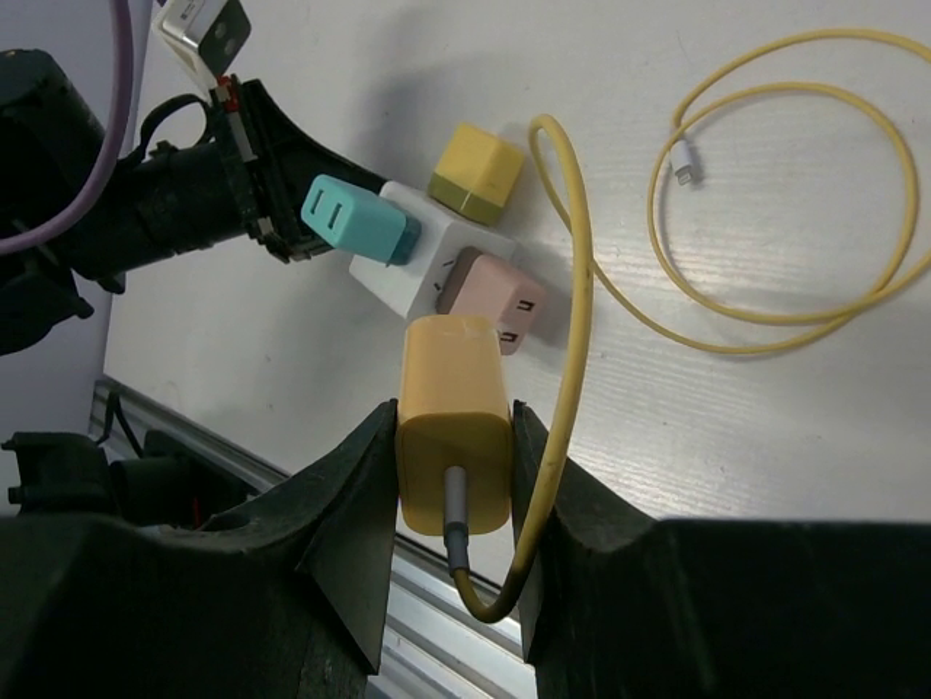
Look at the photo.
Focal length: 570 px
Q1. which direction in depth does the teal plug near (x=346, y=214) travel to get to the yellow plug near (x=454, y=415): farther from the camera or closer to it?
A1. closer

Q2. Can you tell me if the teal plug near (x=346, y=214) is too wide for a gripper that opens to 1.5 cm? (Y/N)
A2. Y.

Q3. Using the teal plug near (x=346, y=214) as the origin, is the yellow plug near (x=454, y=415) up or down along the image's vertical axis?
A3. down

